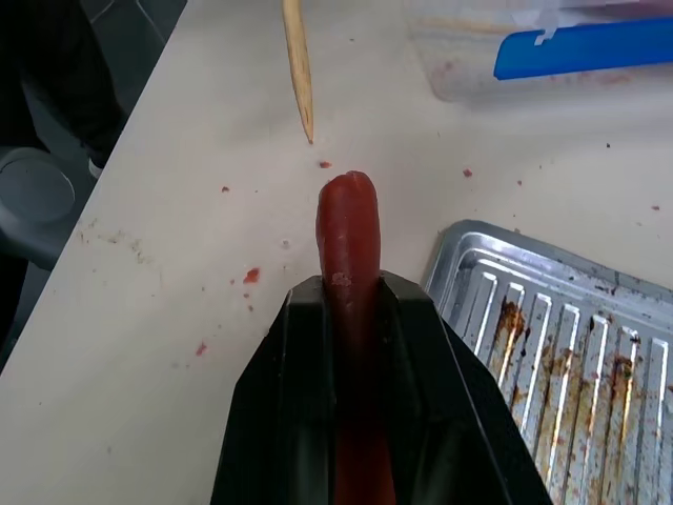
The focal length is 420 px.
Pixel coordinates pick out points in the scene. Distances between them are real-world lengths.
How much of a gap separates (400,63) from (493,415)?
0.778 feet

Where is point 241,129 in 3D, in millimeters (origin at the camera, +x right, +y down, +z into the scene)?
(-48, -65, 222)

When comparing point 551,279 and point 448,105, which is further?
point 448,105

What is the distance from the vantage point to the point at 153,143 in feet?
0.710

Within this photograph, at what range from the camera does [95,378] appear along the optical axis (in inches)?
6.40

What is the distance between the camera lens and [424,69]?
9.87 inches

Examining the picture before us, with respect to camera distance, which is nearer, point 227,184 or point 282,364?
point 282,364

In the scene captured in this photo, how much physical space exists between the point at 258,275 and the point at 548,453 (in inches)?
5.48

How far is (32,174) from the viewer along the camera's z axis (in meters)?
0.328

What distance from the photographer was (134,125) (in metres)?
0.221

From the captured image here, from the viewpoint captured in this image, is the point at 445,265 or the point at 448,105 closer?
the point at 445,265

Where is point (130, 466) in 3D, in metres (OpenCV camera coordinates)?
(-0.072, 0.078, 0.149)

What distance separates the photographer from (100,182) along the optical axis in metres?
0.205

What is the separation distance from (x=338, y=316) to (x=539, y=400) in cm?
13.1

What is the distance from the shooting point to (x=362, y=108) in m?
0.235

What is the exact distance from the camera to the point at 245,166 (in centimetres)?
21.2

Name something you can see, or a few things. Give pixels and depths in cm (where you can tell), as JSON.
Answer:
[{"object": "skewer", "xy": [298, 63]}, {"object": "sausage", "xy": [347, 221], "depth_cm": 8.7}]

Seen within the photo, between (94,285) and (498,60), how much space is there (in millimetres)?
209
